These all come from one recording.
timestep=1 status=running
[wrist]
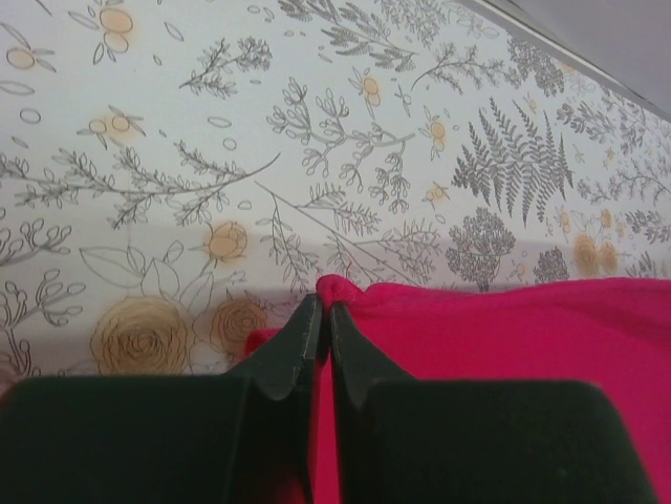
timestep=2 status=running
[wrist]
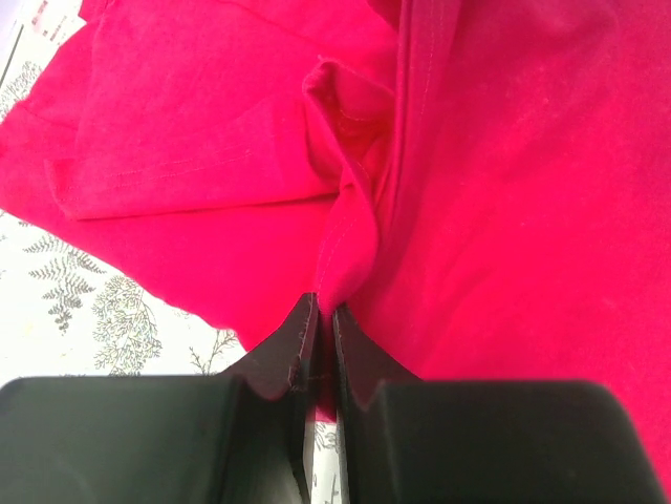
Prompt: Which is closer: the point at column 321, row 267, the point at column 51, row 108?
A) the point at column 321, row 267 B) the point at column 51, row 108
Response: A

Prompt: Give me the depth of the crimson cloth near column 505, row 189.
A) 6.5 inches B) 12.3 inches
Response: A

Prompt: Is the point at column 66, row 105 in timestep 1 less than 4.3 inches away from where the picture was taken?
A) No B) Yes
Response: A

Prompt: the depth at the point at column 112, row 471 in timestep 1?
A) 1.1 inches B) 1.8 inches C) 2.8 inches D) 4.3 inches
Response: A

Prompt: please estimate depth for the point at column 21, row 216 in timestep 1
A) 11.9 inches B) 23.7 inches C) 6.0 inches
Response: C

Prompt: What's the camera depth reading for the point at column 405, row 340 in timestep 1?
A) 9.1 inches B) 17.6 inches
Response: A

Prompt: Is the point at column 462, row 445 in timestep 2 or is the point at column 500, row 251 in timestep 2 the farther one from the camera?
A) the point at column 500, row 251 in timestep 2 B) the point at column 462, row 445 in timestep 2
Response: A

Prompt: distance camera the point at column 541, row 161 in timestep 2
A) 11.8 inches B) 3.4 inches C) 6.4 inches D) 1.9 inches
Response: C

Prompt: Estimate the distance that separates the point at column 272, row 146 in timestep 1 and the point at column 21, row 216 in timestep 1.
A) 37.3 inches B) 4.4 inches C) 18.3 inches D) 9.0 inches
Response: B

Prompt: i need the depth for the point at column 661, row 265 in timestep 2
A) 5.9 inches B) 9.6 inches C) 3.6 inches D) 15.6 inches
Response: A

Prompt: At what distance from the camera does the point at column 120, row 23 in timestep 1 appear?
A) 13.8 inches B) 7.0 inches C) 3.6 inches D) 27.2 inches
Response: B

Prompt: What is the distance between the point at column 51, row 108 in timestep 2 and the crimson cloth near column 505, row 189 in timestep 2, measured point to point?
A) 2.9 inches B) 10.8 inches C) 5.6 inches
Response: B

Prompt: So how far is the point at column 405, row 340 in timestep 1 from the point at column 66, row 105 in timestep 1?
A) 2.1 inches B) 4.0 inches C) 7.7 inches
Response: C

